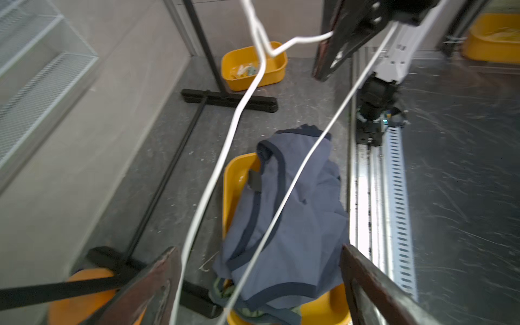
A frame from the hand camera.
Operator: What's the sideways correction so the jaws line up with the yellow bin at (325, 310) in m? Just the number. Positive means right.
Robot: 0.133
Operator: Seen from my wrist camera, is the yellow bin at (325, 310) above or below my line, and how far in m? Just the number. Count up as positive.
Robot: -0.336
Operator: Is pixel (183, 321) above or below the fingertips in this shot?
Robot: below
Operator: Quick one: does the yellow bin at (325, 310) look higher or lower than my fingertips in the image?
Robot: lower
